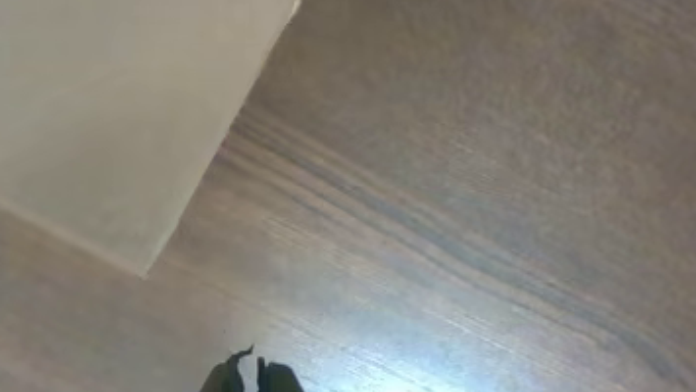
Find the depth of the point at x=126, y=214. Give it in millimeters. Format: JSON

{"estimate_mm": 241}

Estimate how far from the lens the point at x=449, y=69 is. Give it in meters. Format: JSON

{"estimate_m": 0.367}

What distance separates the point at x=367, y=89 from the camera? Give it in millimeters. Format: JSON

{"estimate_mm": 361}

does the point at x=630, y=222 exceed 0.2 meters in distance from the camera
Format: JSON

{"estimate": true}

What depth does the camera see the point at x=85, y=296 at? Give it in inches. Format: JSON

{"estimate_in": 14.2}

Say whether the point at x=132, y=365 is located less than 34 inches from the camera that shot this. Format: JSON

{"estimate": true}

